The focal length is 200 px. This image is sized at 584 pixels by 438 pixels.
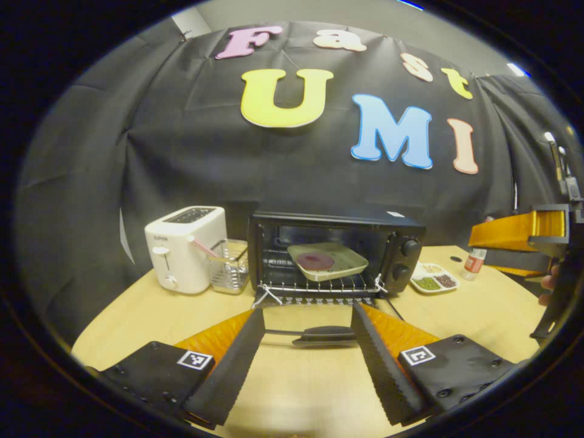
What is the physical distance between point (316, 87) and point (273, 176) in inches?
17.29

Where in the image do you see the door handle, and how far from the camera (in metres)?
[325,334], 0.262 metres

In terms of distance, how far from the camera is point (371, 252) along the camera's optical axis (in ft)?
1.460

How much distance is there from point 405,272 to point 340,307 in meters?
0.167

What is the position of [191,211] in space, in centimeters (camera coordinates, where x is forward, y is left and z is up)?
(49.5, 28.2, 2.5)

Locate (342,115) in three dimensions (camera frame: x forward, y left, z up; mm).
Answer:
(608, -180, 436)

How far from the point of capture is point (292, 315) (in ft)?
1.156

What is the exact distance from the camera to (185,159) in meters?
0.628

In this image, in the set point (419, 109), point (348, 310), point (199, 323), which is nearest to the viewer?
point (199, 323)

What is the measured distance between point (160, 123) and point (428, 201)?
1.193 m

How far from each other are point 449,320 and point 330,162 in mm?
654

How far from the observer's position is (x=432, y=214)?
68.1 cm

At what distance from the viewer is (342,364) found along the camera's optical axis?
218mm

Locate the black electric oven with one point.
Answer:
(337, 243)

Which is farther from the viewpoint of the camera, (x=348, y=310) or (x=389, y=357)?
(x=348, y=310)

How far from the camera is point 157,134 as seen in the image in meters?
0.594

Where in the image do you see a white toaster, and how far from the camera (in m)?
[185,248], 0.347 m

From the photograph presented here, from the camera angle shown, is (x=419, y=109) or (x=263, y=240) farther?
(x=419, y=109)

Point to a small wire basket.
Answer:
(229,266)

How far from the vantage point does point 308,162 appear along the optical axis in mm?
649

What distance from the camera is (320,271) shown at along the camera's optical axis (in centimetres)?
39.8
